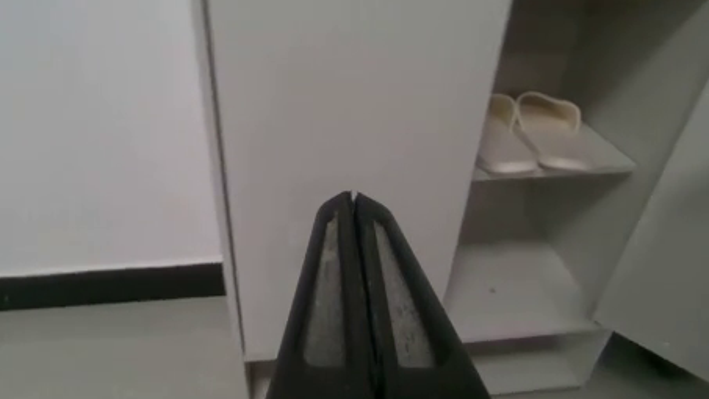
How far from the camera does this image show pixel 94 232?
29.68 inches

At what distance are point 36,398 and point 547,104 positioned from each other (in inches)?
31.76

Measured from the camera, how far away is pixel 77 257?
77.0 centimetres

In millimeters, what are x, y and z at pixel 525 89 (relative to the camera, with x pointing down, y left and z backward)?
(-157, -244, -776)

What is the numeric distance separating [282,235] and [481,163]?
24.8 cm

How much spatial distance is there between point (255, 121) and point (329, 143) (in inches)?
2.66

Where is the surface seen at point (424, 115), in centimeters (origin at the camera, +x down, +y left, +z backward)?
(-7.3, -6.0, -45.8)

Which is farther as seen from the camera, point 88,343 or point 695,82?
point 88,343

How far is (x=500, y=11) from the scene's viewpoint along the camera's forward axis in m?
0.42

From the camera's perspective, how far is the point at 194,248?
808mm

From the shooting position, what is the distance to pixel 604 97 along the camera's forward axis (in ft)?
2.25

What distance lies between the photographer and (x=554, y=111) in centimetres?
67.8

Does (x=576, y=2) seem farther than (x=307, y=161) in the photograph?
Yes

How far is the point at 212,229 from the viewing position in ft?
2.60

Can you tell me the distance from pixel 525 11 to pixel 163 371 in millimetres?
720

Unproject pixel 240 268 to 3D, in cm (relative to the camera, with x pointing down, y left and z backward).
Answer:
(6.8, 11.4, -50.0)

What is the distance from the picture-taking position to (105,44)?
62.0 centimetres

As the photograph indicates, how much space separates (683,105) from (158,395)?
73.7cm

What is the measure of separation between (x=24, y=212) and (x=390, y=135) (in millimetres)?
578

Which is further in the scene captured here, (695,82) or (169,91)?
(169,91)

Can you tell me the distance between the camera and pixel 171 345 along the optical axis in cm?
77.3

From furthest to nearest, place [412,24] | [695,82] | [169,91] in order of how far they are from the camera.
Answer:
[169,91], [695,82], [412,24]

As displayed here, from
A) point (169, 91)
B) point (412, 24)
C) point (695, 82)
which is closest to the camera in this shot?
point (412, 24)
